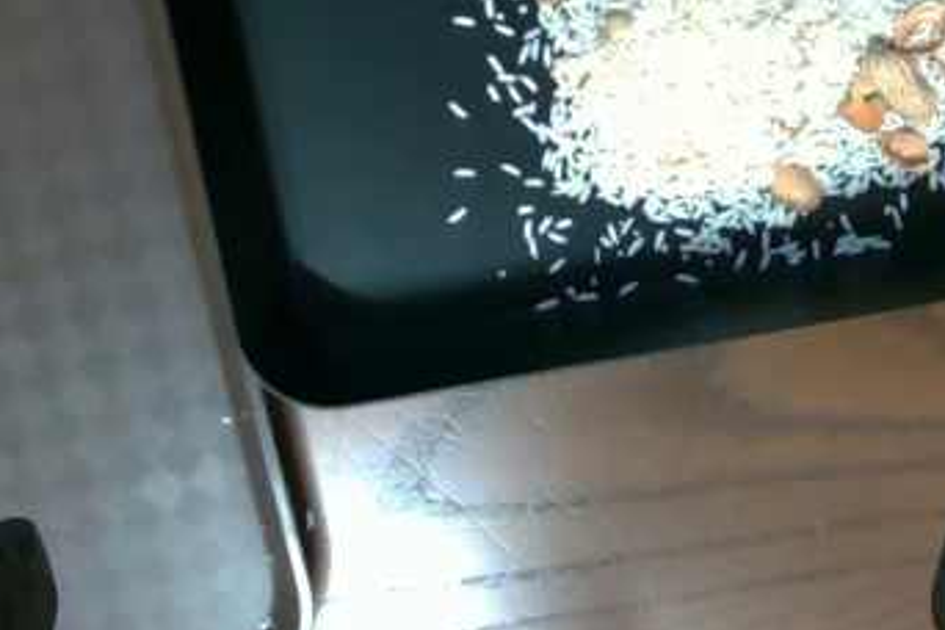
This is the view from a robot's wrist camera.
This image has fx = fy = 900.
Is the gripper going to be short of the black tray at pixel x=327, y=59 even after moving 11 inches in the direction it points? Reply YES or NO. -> NO.
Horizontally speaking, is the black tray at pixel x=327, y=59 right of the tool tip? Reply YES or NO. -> NO.
